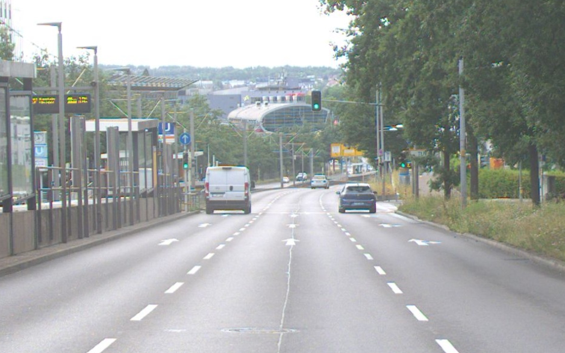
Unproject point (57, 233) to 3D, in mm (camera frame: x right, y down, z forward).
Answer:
(-4739, 1191, 43588)

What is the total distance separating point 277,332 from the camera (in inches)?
844

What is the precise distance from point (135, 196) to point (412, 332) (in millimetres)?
40370

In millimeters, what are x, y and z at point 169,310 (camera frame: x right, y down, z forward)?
(-1389, 1640, 25381)

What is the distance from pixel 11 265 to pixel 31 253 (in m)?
4.87

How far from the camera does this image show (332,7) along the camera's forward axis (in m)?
73.6

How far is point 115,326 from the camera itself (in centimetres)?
2210

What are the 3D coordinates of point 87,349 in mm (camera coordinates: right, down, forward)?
(-1844, 1616, 19472)

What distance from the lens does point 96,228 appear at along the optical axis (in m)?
51.1

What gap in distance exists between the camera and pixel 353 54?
7376 cm

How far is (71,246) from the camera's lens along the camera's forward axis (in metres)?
42.6

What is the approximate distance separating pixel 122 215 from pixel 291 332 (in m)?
37.0

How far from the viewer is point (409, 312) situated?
2520 centimetres

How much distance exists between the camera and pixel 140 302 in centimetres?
2670

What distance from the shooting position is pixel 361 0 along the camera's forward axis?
2885 inches
